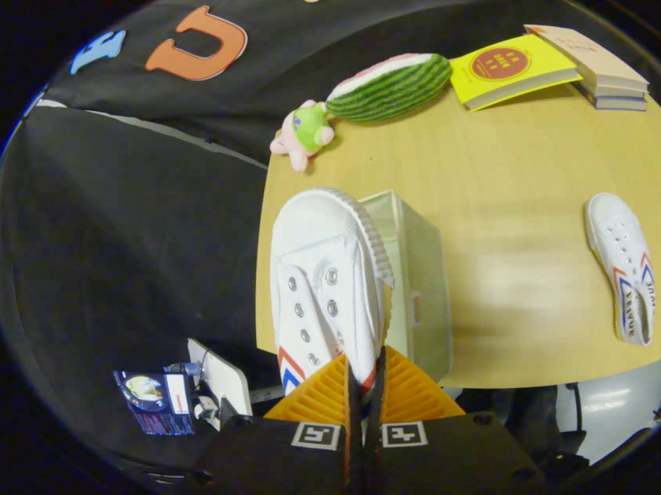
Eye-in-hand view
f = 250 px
- Which one's nearer, the stand at pixel [220, 378] or the pale translucent storage box at pixel [417, 280]?
(A) the stand
(B) the pale translucent storage box
- B
- Which one's nearer, the watermelon-slice plush at pixel [391, 85] or the wooden table at pixel [507, 186]?
(A) the wooden table
(B) the watermelon-slice plush
- A
- Which one's nearer, the point at [206, 217] or the point at [318, 398]?
(A) the point at [318, 398]
(B) the point at [206, 217]
- A
- Which one's nearer, the point at [250, 175] or the point at [525, 195]?
(A) the point at [250, 175]
(B) the point at [525, 195]
- B
- Which one's nearer, the point at [555, 150] or the point at [365, 142]?
(A) the point at [365, 142]
(B) the point at [555, 150]
- B
- Between the point at [365, 142] and the wooden table at pixel [507, 186], how far is it?
(A) 1.545 m
(B) 0.731 m
(C) 0.346 m
(D) 0.163 m
- C
- what is distance of the point at [253, 226] to the camera
(A) 0.608 m
(B) 1.079 m
- B
- Distance between the stand at pixel [220, 378] and the watermelon-slice plush at pixel [391, 85] please
(A) 2.174 m
(B) 1.072 m
- B
